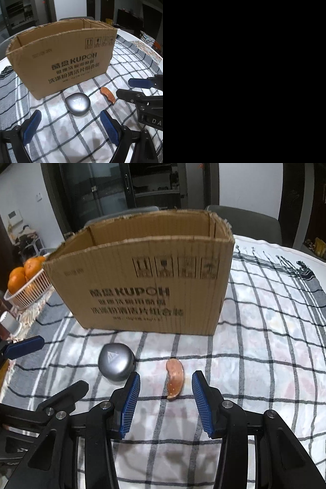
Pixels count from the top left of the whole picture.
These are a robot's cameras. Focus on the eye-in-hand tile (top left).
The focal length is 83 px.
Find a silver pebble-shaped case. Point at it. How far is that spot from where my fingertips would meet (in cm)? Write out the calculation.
Where the fingertips would meet: pixel (70, 109), depth ≈ 13.1 cm
Silver pebble-shaped case: pixel (78, 104), depth ≈ 17.3 cm
Forward = object depth − fingertip depth = 17.3 − 13.1 = 4.2 cm
Right of the fingertips ≈ 1.6 cm
Down from the fingertips ≈ -0.1 cm
Distance = √(forward² + right² + down²) = √(4.2² + 1.6² + (-0.1)²) = 4.5 cm
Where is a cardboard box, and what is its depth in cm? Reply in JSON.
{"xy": [63, 57], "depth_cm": 14.2}
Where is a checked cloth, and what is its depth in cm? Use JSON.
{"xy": [71, 138], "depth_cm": 15.4}
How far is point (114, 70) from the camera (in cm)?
25.6
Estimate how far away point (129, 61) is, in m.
0.285
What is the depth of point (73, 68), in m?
0.173
